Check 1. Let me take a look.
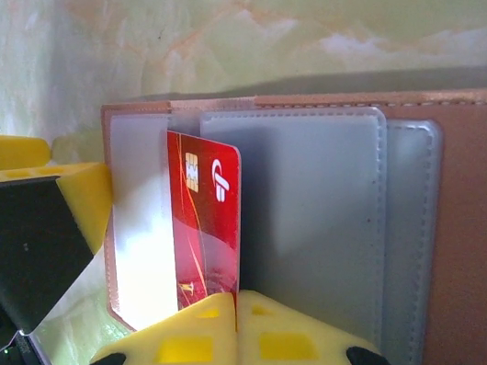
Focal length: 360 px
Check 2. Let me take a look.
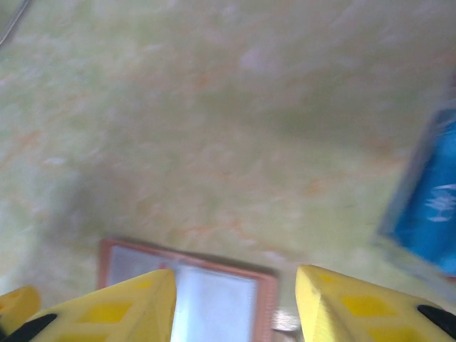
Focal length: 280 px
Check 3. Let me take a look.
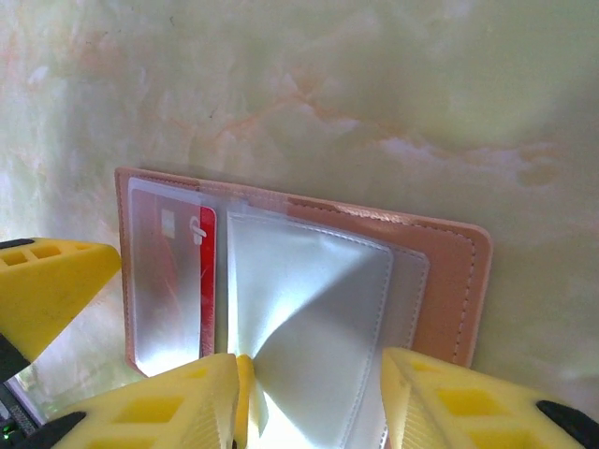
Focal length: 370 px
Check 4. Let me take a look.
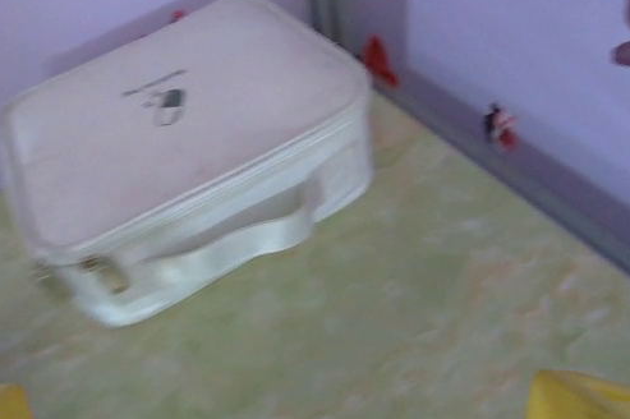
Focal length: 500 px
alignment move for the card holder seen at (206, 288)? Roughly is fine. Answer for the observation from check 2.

20 millimetres left, 101 millimetres down

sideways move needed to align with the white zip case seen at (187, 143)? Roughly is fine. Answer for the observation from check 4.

55 millimetres left

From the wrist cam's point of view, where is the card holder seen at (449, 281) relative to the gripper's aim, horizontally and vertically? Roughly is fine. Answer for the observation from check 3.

37 millimetres right, 19 millimetres up

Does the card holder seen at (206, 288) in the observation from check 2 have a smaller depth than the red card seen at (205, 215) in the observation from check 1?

No

